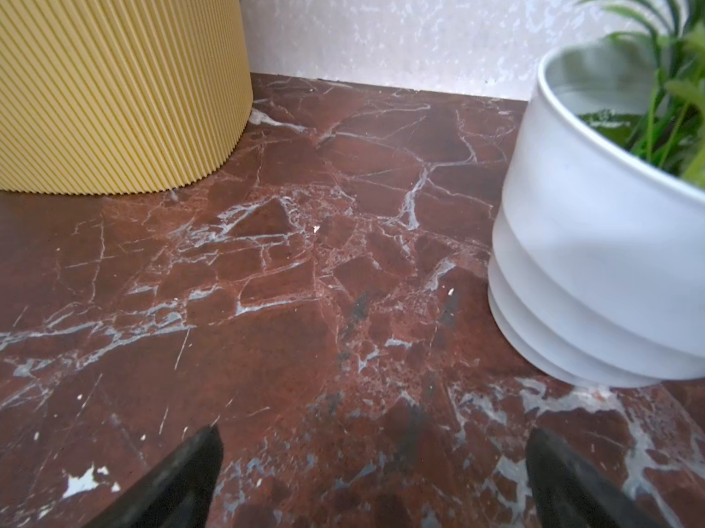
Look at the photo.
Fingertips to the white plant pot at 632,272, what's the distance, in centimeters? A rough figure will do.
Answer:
~9 cm
